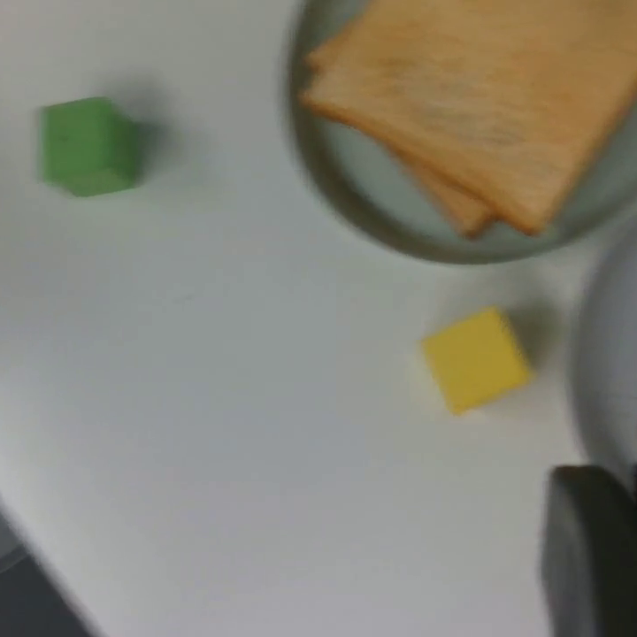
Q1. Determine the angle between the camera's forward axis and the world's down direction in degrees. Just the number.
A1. 14

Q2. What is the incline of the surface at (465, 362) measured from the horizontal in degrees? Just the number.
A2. 1

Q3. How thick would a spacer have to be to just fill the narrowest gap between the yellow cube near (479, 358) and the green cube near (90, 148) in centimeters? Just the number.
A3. 17

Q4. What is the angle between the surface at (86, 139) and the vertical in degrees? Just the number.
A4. 88

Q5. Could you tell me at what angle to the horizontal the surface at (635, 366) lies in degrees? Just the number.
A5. 2

